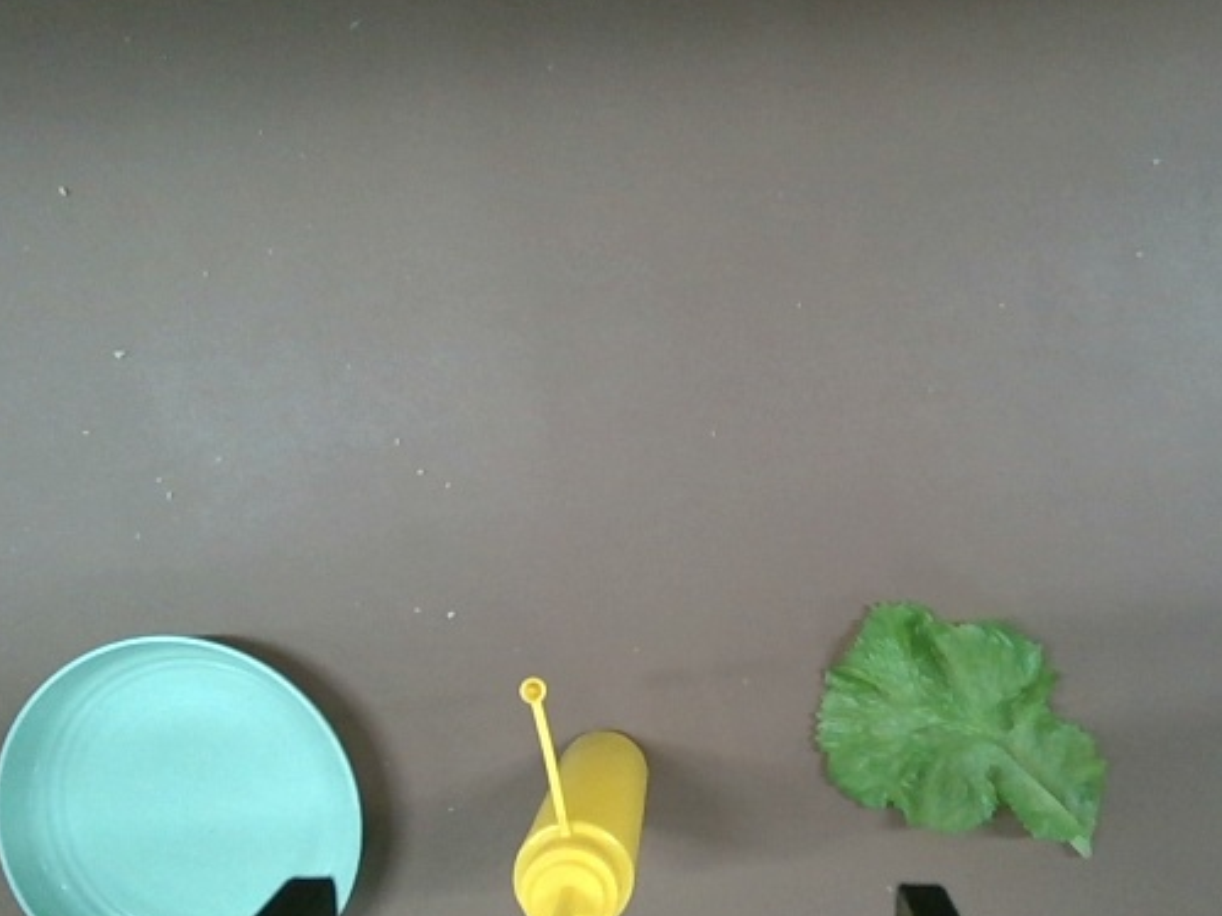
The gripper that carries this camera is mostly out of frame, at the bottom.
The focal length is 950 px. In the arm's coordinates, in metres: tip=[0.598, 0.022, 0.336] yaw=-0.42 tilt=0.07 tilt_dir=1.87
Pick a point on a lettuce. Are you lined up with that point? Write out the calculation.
Lettuce: at (961, 726)
Spot straight below the gripper: (694, 634)
Gap right in the image ≈ 0.136 m
Gap up in the image ≈ -0.048 m
Image right, in the arm's axes = (cos(yaw), sin(yaw)) = (cos(-0.42), sin(-0.42)) = (0.913, -0.408)
Image up, in the arm's axes = (-sin(yaw), cos(yaw)) = (0.408, 0.913)
Move = gap right · image right + gap up · image up = 0.136 · (0.913, -0.408) + (-0.048) · (0.408, 0.913) = (0.105, -0.099) m
Target = tip + move = (0.598, 0.022) + (0.105, -0.099) = (0.703, -0.077) m
Distance to move = √(0.105² + (-0.099)²) = 0.144 m
Lined up (within 0.02 m)? 0.144 ≥ 0.02, so no
